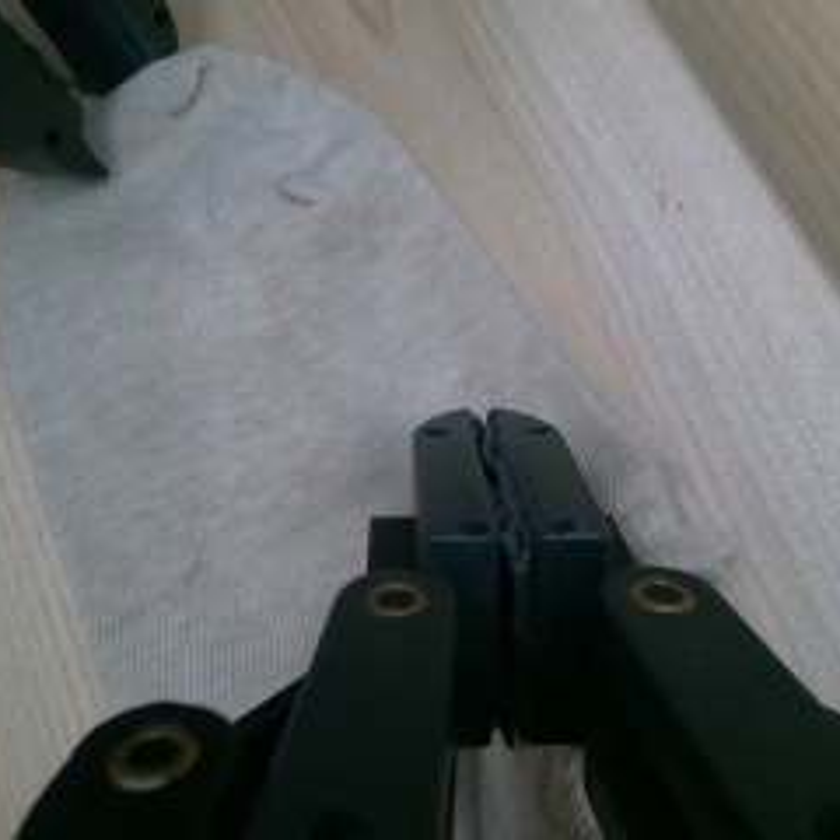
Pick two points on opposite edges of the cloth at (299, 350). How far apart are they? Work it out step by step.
Real size ≈ 8.2 cm
Opposite edges: (29, 452), (498, 276)
Size in pixels = √((498 − 29)² + (452 − 276)²) = 501 px
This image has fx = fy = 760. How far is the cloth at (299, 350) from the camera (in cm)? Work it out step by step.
Distance = focal length × real size / size in pixels = 760 × 8.2 / 501 = 12.4 cm
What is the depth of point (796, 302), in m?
0.119
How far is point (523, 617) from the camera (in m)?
0.071
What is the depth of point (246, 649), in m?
0.113
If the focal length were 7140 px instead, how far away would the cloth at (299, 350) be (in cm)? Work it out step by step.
Distance = focal length × real size / size in pixels = 7140 × 8.2 / 501 = 116.9 cm
